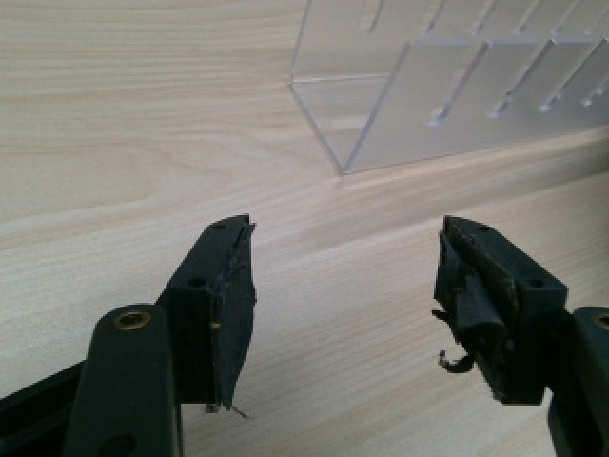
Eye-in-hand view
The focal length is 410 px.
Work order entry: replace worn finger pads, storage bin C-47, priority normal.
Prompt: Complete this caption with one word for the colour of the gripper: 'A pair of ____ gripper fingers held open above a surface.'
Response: Black

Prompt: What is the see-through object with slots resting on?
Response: It is resting on the light wooden surface.

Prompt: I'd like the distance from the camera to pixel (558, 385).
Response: About 2.8 inches.

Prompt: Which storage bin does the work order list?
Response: C-47

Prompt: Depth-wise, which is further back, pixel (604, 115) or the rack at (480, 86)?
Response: It would be pixel (604, 115).

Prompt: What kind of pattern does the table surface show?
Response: Pale wood grain

